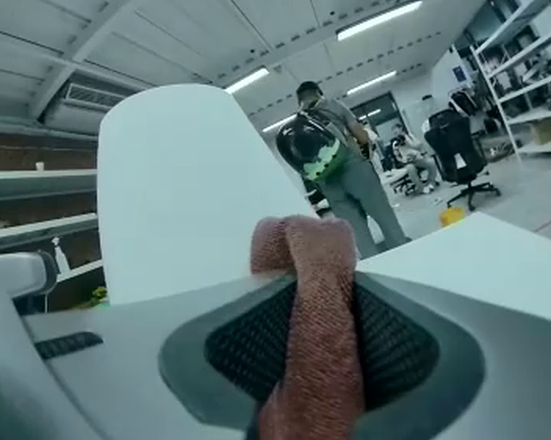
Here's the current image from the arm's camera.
Can you tell how far the spot at pixel (202, 44) is from the camera? Round it. Answer: approximately 7 ft
Can you tell how far the spot at pixel (237, 58) is from the camera? Round it. Answer: approximately 9 ft
Can you tell how far the spot at pixel (504, 173) is from the camera? Round it. Answer: approximately 8 ft
Can you tell how far the spot at pixel (404, 151) is from the camera? Round it. Answer: approximately 11 ft
Can you tell how far the spot at pixel (301, 33) is from the camera? Round it. Answer: approximately 8 ft
Can you tell how far the spot at pixel (410, 63) is from the camera? Round it. Answer: approximately 12 ft
